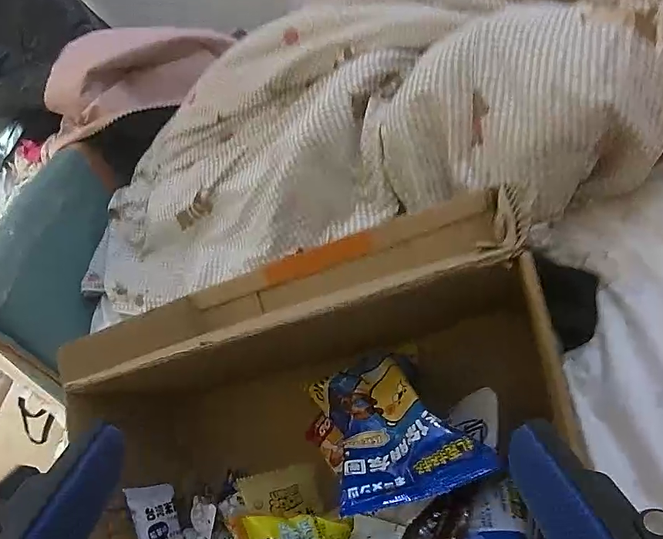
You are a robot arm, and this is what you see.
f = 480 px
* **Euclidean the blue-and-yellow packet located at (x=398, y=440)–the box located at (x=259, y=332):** 85 mm
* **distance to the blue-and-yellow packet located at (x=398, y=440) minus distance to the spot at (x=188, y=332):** -194 mm
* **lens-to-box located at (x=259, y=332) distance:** 219 mm
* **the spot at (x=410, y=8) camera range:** 508 mm
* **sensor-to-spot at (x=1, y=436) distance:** 1590 mm
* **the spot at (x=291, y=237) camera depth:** 524 mm
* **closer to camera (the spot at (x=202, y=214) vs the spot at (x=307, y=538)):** The spot at (x=307, y=538)
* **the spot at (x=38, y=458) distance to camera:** 1348 mm
